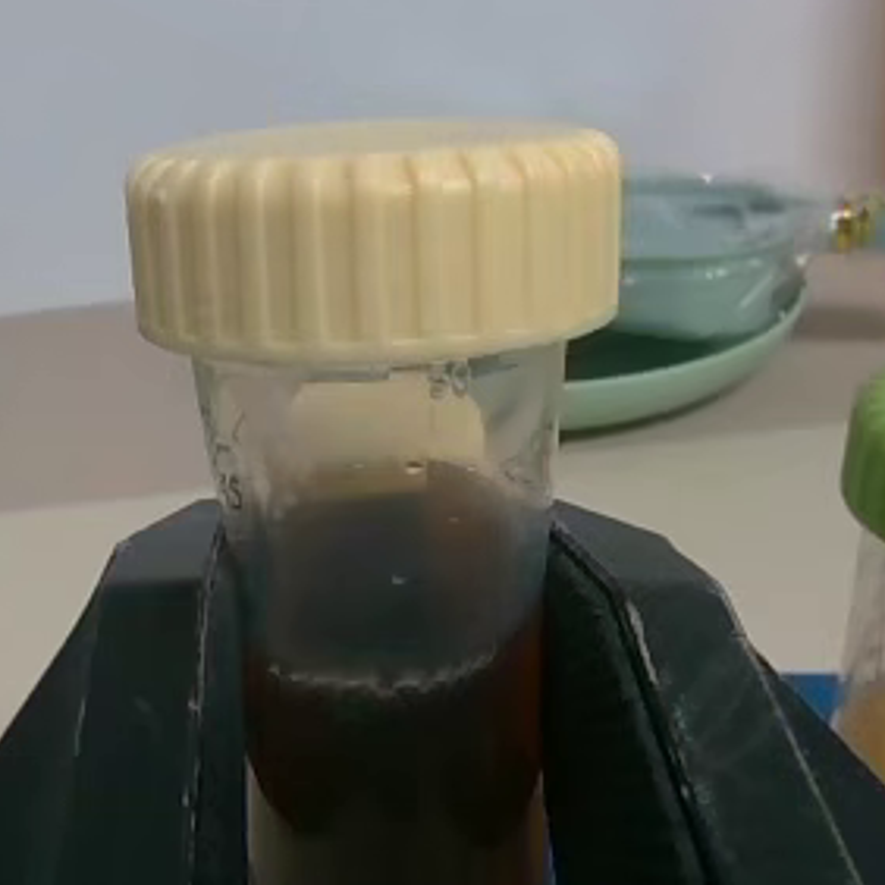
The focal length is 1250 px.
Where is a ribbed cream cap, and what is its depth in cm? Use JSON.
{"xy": [375, 243], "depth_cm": 7.1}
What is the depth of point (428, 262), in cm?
7.1
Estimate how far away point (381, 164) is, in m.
0.071
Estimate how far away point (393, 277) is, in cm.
7.2
